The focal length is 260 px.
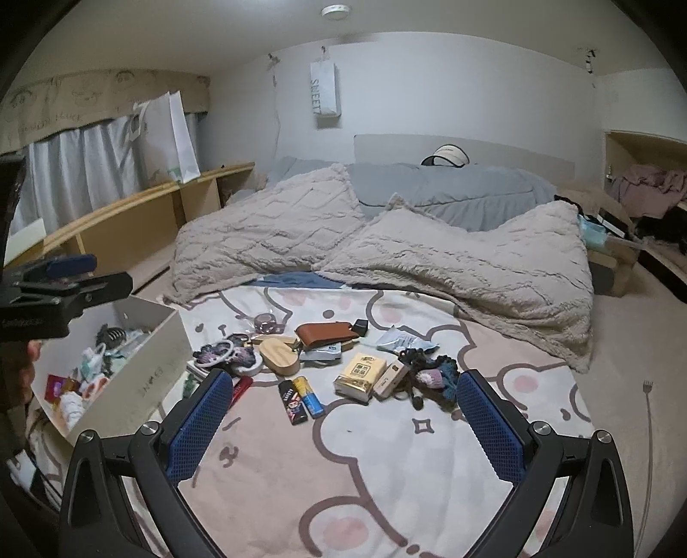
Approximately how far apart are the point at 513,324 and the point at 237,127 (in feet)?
5.07

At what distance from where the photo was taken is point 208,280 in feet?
2.12

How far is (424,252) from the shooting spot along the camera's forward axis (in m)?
0.60

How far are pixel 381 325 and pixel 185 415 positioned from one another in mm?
459

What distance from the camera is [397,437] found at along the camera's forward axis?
302 millimetres

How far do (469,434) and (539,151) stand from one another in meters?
1.33

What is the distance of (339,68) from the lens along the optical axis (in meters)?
0.92

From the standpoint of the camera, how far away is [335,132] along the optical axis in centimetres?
111.3

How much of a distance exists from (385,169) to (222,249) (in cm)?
65.2

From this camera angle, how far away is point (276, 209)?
31.61 inches

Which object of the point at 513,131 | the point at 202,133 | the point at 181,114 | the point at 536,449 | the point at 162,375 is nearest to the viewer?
the point at 536,449

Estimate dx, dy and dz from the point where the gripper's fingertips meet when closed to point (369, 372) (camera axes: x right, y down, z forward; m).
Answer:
(0.033, 0.076, 0.247)

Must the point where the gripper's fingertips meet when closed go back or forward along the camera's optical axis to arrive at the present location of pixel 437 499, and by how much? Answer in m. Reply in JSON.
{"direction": "forward", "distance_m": 0.089}

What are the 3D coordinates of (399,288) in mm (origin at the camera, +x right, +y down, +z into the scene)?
(118, -16, 573)

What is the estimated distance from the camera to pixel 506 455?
6.1 centimetres

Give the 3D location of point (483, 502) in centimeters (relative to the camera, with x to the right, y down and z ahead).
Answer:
(15.4, 23.2, 19.8)

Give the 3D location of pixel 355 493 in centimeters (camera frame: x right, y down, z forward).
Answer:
(1.1, 22.2, 23.8)

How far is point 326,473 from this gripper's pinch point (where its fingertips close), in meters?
0.22

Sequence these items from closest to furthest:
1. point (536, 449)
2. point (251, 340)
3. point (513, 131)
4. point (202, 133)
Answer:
point (536, 449) < point (251, 340) < point (513, 131) < point (202, 133)

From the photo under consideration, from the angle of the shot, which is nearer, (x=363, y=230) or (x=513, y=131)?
(x=363, y=230)

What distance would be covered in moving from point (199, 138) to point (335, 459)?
1.75 metres

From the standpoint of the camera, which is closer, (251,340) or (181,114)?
(251,340)

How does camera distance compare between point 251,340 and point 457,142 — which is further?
point 457,142

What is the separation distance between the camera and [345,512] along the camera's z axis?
0.714 feet

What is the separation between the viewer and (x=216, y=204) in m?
1.06

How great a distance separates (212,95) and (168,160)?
765 millimetres

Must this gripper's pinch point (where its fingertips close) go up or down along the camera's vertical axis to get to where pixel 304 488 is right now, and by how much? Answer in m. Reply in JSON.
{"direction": "down", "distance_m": 0.187}
